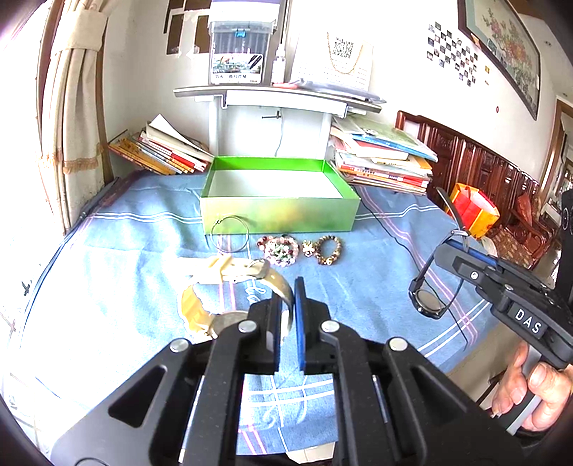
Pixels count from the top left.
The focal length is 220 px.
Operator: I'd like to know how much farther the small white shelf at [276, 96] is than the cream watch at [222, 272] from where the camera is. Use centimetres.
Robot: From the viewpoint, the small white shelf at [276, 96] is farther than the cream watch at [222, 272] by approximately 27.2 cm.
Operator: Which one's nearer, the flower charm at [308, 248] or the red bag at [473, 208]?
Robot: Comparing how far the flower charm at [308, 248] and the red bag at [473, 208] are from the camera, the nearer is the flower charm.
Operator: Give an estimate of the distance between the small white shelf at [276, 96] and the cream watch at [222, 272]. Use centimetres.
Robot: The real-world distance between the small white shelf at [276, 96] and the cream watch at [222, 272] is approximately 38.5 cm.
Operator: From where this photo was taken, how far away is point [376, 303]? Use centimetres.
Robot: The estimated depth of point [376, 303] from the camera is 28.3 cm.
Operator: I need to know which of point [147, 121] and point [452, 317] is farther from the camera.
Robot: Comparing how far point [147, 121] and point [452, 317] are from the camera, the farther is point [147, 121].
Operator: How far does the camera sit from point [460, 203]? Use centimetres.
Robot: From the viewpoint of this photo, point [460, 203] is 74.3 cm away.
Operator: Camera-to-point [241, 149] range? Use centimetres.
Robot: The camera is separated from point [241, 149] by 70.0 cm.
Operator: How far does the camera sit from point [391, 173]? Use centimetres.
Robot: The camera is separated from point [391, 173] by 58.3 cm.
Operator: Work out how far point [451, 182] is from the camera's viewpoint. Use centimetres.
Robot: Point [451, 182] appears at a camera distance of 92.3 cm.
